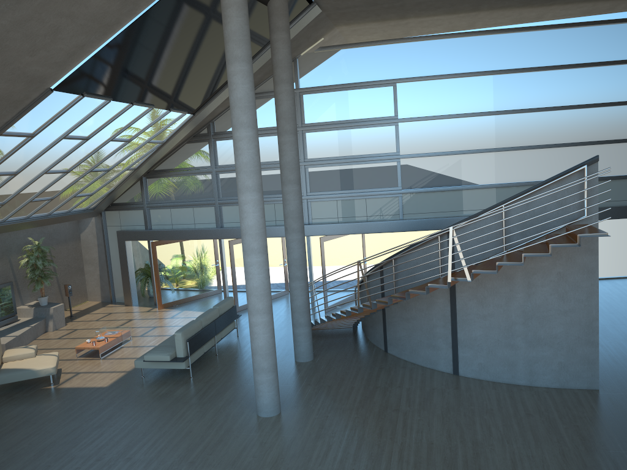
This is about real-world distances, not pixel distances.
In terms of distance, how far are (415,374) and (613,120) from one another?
841cm

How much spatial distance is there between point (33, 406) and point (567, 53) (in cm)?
1370

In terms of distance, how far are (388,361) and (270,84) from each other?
25.5 ft

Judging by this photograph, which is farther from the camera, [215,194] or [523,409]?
[215,194]

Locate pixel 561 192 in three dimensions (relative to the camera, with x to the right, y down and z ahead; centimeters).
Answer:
(376, -64, 822)

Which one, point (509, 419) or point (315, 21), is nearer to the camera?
point (509, 419)

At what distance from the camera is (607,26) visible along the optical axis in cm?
1295

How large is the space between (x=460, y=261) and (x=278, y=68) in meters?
4.72

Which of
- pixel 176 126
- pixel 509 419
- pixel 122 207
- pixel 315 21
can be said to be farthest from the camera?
pixel 122 207

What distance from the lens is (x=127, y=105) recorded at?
1053 cm

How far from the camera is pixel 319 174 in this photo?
14106 mm

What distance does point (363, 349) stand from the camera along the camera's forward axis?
11069mm

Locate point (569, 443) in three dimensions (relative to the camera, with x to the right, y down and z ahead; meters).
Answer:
(3.30, 2.70, 7.00)

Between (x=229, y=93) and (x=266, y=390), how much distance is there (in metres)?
4.47

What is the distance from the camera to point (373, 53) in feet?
44.1

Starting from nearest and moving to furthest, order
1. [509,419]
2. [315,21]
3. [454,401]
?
[509,419] < [454,401] < [315,21]

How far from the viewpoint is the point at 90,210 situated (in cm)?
1567

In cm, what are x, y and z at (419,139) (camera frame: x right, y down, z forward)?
(265, -239, 1356)

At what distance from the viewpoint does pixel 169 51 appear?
9400 millimetres

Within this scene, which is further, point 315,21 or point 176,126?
point 176,126

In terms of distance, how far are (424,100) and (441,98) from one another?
433mm

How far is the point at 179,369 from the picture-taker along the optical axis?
419 inches

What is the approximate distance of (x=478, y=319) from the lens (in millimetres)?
9056
